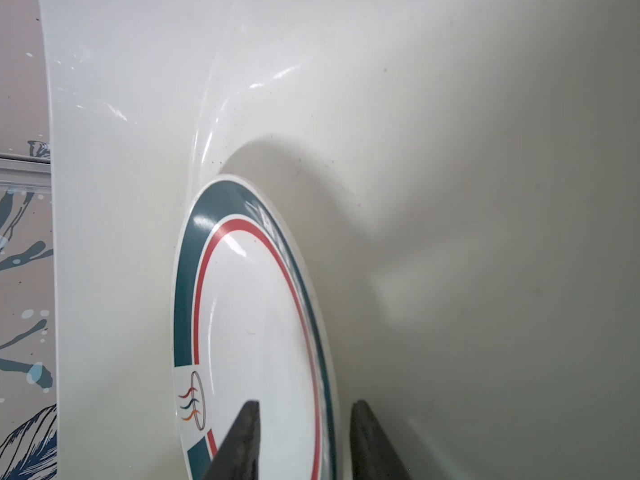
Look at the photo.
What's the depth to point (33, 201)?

Roughly 46.7 centimetres

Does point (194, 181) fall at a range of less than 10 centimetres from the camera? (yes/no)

No

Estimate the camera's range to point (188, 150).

Roughly 18.8 centimetres

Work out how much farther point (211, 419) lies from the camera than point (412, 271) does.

Roughly 9.8 centimetres

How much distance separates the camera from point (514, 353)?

Roughly 6.4 centimetres

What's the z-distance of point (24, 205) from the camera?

Roughly 45.9 centimetres

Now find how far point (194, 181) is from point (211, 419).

Roughly 14.1 centimetres

